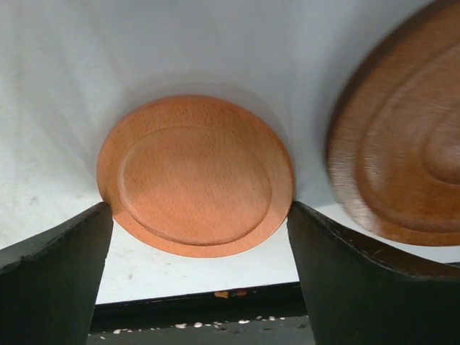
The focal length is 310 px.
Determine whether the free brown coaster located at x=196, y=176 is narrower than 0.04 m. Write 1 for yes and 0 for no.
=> 0
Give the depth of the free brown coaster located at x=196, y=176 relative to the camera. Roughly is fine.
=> 13 cm.
